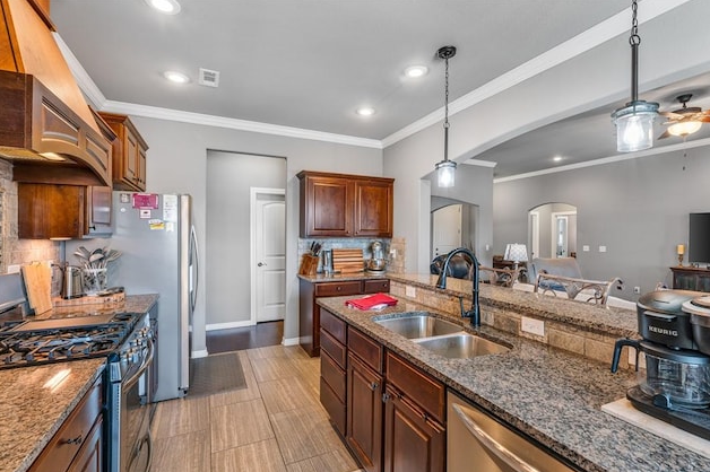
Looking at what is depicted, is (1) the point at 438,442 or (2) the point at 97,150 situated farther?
(2) the point at 97,150

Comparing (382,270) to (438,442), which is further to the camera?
(382,270)

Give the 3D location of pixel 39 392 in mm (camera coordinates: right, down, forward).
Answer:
(-1133, 562, 1188)

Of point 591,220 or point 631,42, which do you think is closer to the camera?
point 631,42

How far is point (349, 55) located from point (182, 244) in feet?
6.98

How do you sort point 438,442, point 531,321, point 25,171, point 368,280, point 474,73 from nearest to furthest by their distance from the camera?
1. point 438,442
2. point 531,321
3. point 25,171
4. point 474,73
5. point 368,280

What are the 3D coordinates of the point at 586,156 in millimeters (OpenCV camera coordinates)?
(4389, -1511, 6214)

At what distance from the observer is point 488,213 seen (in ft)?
20.7

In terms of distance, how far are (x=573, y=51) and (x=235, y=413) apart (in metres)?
3.77

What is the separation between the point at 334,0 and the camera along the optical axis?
6.39 ft

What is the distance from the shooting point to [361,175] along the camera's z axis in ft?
14.9

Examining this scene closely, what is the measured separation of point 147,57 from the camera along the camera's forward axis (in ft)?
8.41

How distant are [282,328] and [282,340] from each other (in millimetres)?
714

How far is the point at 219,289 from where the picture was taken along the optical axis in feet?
16.7

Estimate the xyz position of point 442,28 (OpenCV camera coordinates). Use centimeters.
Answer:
(59, -139, 221)

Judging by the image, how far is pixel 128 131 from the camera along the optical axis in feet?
9.16

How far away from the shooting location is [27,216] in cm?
223

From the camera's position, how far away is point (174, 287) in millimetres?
2903

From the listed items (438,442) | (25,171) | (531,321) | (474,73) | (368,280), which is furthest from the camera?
(368,280)

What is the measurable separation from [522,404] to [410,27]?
2247 mm

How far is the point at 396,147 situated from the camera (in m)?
4.55

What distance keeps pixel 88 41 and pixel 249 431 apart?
3.06 metres

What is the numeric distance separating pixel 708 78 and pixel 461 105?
2.17 m
